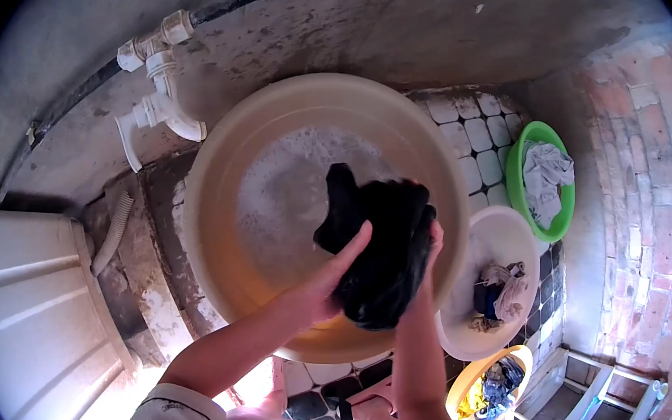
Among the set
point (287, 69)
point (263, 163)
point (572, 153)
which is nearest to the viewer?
point (287, 69)

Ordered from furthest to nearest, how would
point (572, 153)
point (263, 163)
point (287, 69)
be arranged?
point (572, 153)
point (263, 163)
point (287, 69)

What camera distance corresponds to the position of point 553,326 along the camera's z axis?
69.0cm

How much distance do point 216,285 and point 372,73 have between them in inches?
17.50

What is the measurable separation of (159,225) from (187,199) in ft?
0.72

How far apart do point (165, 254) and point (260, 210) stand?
0.24 m

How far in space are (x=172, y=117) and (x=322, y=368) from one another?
55.5cm

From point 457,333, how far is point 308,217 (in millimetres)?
479

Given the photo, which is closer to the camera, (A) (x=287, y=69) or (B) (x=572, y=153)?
(A) (x=287, y=69)

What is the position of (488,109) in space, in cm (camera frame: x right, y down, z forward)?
(46.1, -31.6, 63.2)

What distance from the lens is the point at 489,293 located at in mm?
536

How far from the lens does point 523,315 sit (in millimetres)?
487

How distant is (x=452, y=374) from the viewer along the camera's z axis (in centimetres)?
56.3

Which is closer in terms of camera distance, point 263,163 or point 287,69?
point 287,69

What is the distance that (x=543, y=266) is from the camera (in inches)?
26.07

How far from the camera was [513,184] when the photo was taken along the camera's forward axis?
56.1cm

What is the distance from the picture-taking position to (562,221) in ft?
1.87

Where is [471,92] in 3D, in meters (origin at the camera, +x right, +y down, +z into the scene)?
(0.398, -0.357, 0.621)

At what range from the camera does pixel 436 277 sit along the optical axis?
15.81 inches

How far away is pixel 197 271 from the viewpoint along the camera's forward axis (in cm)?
31.0

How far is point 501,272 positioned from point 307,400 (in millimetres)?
590

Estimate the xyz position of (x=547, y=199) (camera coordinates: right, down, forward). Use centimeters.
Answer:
(62.2, -4.3, 56.3)
